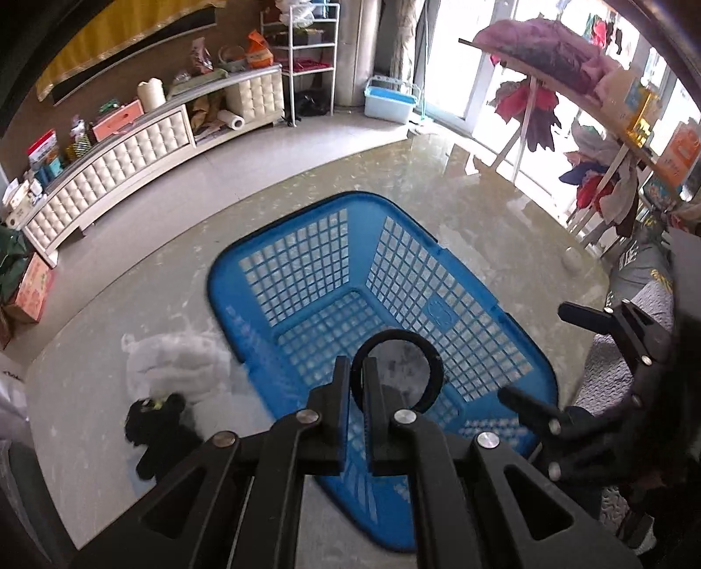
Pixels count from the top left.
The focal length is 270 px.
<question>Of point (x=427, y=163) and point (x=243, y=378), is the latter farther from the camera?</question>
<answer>no</answer>
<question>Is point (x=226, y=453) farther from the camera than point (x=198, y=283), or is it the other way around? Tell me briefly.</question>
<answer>Point (x=198, y=283) is farther.</answer>
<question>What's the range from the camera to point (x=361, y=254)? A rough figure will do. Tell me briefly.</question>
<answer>It's 0.29 m away.</answer>
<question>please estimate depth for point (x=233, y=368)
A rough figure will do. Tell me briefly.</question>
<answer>Estimated at 0.28 m.</answer>
